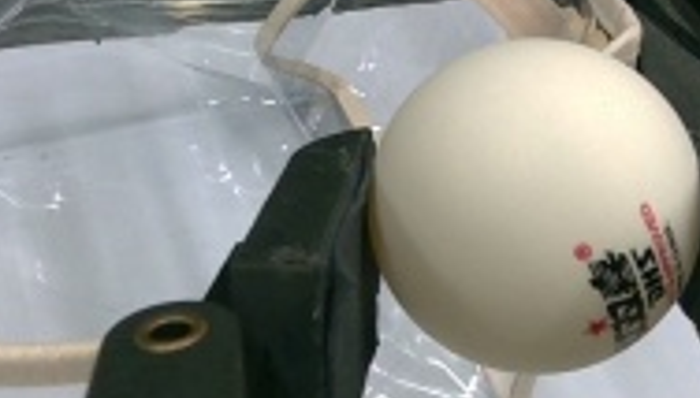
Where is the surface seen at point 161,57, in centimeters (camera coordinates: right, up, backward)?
(-10.0, 7.7, -45.0)

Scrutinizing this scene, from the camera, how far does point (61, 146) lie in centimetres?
41.3

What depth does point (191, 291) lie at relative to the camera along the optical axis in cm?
38.0

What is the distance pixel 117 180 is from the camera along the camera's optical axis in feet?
1.337

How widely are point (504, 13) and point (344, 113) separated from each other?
0.126 metres

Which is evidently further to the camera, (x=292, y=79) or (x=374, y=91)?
(x=374, y=91)

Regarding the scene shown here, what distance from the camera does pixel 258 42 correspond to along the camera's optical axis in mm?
408

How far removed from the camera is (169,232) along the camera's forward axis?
1.298 feet

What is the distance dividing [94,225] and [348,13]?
20.0 centimetres

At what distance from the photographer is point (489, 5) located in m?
0.358

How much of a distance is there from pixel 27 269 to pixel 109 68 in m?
0.119

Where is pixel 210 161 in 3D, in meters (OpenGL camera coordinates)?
(-0.069, 0.019, -0.423)

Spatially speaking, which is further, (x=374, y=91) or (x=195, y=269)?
(x=374, y=91)

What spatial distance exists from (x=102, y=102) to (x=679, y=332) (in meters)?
0.322

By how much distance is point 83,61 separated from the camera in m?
0.439

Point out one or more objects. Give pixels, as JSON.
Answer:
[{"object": "white ping-pong ball", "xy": [538, 202]}]

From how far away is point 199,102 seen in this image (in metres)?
0.439
